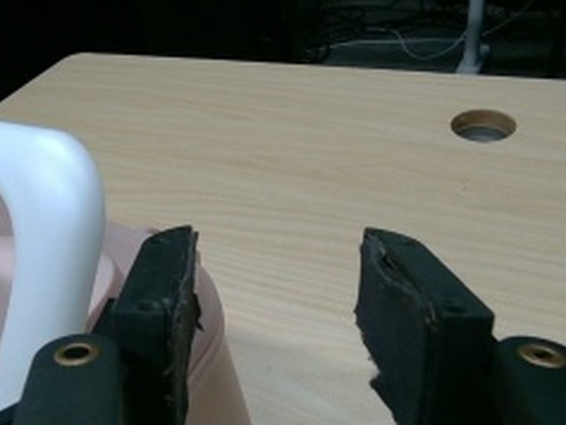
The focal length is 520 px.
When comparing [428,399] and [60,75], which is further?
[60,75]

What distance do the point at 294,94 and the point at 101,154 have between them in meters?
0.200

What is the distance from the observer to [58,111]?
0.575m

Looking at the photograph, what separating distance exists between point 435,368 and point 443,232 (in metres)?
0.297

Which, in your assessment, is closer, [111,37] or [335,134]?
[335,134]

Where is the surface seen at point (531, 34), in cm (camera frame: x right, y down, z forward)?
(84.9, -61.1, 189.9)

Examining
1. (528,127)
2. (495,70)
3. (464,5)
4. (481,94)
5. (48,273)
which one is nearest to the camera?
(48,273)

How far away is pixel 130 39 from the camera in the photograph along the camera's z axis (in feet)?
5.402

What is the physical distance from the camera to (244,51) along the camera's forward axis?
181.1cm

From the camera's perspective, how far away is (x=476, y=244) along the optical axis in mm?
346

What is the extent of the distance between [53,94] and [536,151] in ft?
1.693

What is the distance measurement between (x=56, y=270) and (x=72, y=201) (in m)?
0.015

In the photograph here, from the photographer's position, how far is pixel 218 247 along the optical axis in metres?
0.373

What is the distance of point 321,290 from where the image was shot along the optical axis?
0.332 metres

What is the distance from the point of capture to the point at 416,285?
8.1 centimetres

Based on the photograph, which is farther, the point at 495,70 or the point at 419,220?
the point at 495,70

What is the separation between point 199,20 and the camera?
175.3 cm

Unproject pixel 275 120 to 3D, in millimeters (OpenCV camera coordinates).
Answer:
(-8, -86, 496)

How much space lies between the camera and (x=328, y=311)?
1.049 feet

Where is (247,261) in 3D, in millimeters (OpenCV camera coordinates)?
(-26, 34, 359)

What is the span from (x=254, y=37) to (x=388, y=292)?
185.8 cm

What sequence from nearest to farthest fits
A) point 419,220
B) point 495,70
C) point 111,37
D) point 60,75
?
point 419,220
point 60,75
point 111,37
point 495,70

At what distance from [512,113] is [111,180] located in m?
0.347
